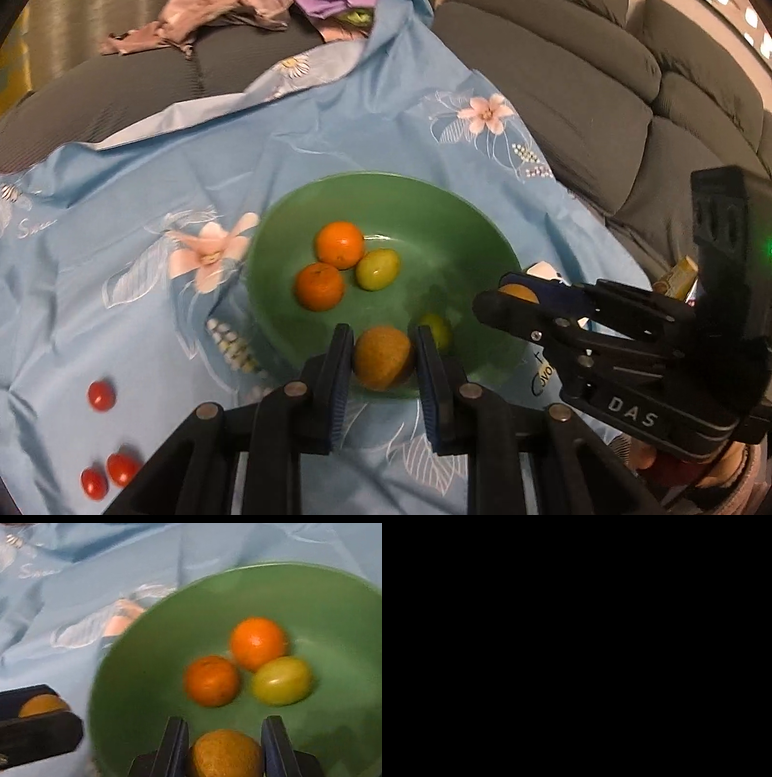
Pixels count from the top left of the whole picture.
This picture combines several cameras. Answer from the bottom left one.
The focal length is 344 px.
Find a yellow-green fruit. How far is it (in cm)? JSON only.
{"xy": [280, 682], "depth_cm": 24.5}
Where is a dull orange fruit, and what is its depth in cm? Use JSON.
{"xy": [226, 764], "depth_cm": 10.1}
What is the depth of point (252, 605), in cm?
28.7
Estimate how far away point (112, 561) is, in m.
0.55
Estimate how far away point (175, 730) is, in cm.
11.1
